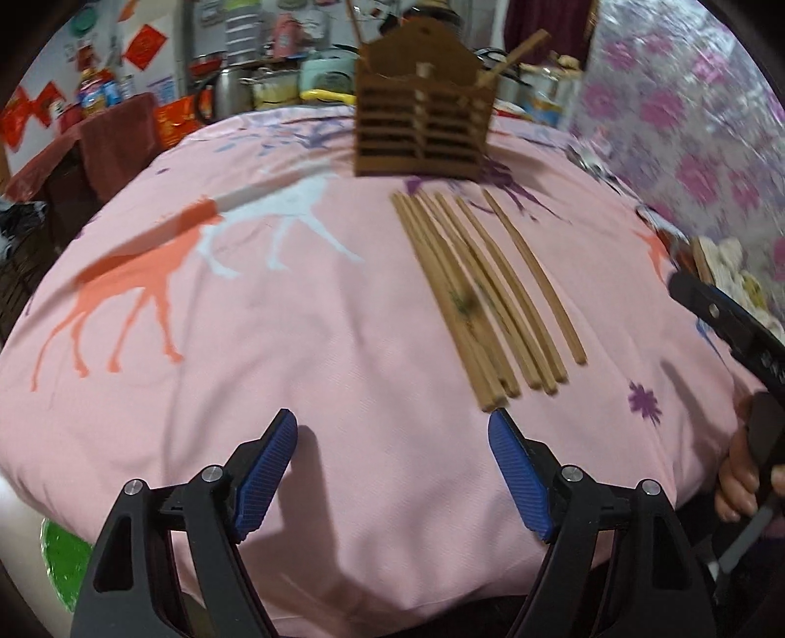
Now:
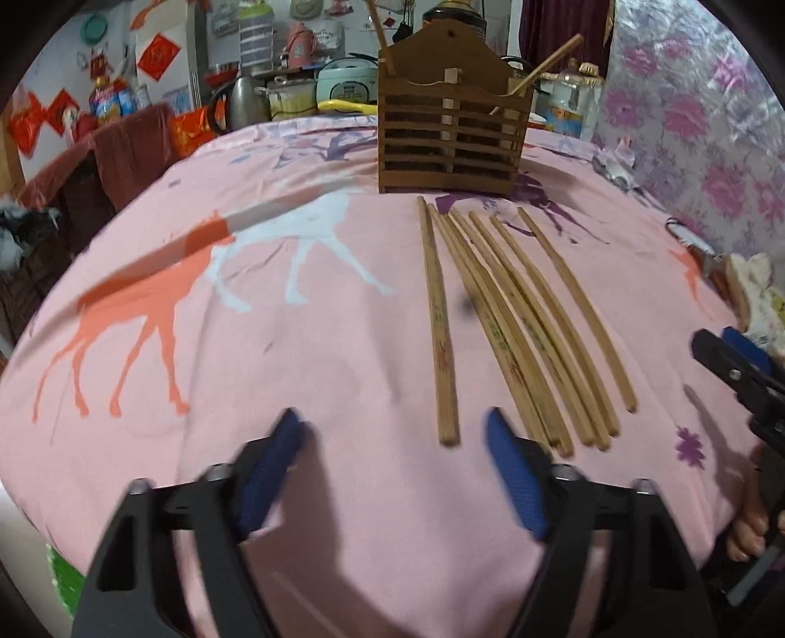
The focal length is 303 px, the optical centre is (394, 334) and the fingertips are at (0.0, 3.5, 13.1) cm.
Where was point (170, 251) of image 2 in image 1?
[163, 230]
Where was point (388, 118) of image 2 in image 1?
[363, 108]
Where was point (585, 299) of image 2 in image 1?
[539, 268]
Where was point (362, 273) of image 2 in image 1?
[336, 245]
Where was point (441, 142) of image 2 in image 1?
[413, 130]
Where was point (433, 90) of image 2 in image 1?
[405, 83]
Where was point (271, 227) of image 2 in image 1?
[255, 208]
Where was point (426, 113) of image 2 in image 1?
[398, 104]
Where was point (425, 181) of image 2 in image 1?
[397, 166]
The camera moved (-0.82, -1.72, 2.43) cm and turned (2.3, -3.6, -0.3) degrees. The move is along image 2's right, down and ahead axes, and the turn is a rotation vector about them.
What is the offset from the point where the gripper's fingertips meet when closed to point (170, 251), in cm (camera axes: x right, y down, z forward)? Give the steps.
Same point in image 1: (163, 230)
Lens distortion: too large to triangulate
Depth ≈ 19.3 cm
Right of the camera ≈ -18.5 cm
Down from the camera ≈ -6.8 cm
Offset = (right, down, depth) − fingertips = (-18.5, -6.8, 19.3) − (0.0, 3.5, 13.1) = (-18.5, -10.3, 6.2) cm
Between the fingers? no
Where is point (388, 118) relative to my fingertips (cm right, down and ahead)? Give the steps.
Same point in image 1: (363, 108)
Lens distortion: too large to triangulate
Depth ≈ 22.1 cm
Right of the camera ≈ -0.5 cm
Down from the camera ≈ -19.4 cm
Offset = (right, down, depth) − fingertips = (-0.5, -19.4, 22.1) − (0.0, 3.5, 13.1) = (-0.5, -22.9, 9.0) cm
Between the fingers? no
